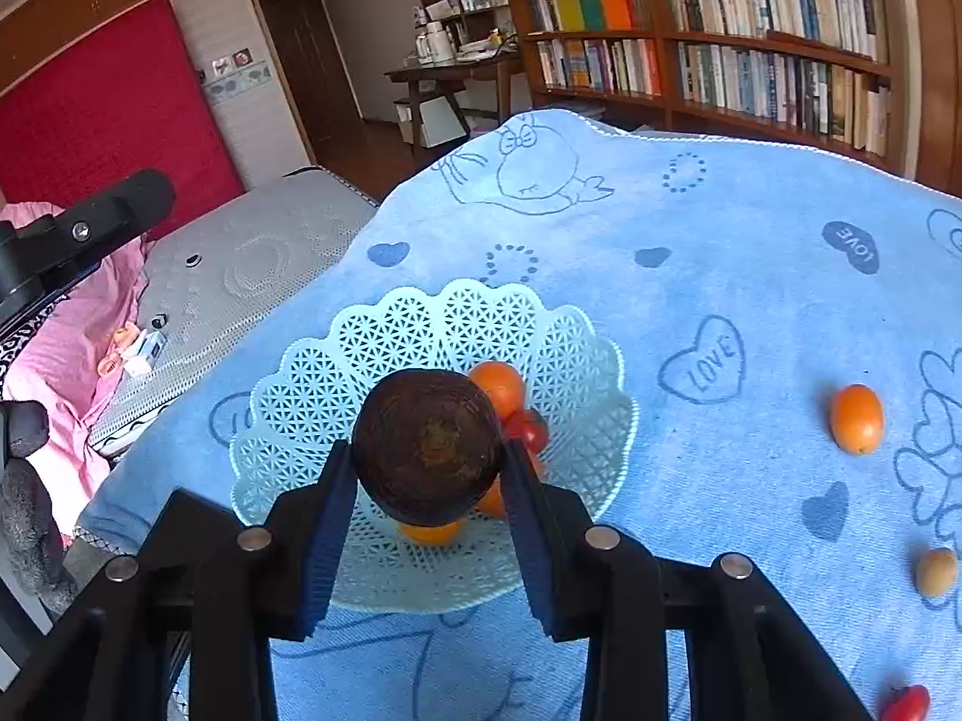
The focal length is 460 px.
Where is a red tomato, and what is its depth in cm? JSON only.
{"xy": [525, 426], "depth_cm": 24.0}
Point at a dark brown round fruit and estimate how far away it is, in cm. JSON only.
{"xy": [425, 433], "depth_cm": 11.5}
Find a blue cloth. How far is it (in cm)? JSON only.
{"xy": [752, 278], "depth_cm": 29.5}
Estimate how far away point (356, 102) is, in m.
5.227
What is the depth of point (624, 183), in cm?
45.5
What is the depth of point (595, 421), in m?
0.223
